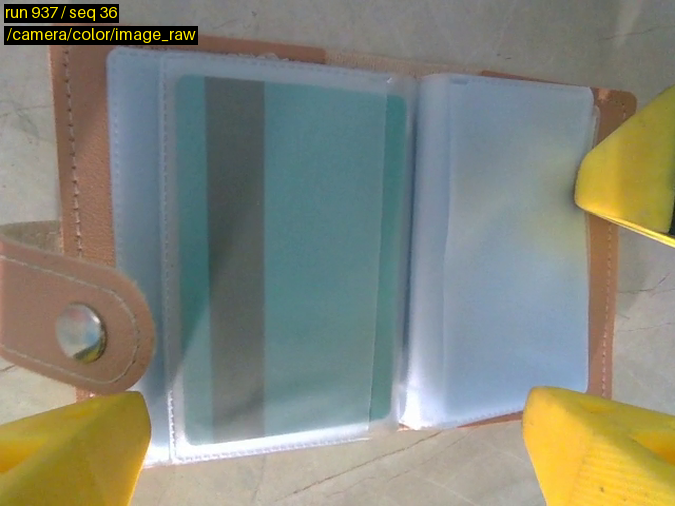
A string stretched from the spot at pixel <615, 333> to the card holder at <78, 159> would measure 17.4 centimeters.
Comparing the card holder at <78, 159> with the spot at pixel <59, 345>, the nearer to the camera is the spot at pixel <59, 345>.
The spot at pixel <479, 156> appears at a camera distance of 10.7 centimeters.
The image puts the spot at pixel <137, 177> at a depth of 8.8 centimeters.
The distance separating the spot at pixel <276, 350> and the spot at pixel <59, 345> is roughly 4.7 centimeters.
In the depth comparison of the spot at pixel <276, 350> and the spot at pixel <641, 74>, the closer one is the spot at pixel <276, 350>.
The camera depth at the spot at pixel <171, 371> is 9.6 centimeters.
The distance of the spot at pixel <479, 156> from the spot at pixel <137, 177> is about 8.2 centimeters.
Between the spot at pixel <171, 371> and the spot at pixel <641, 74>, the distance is 16.5 centimeters.
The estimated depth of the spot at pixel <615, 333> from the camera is 14.7 centimeters.
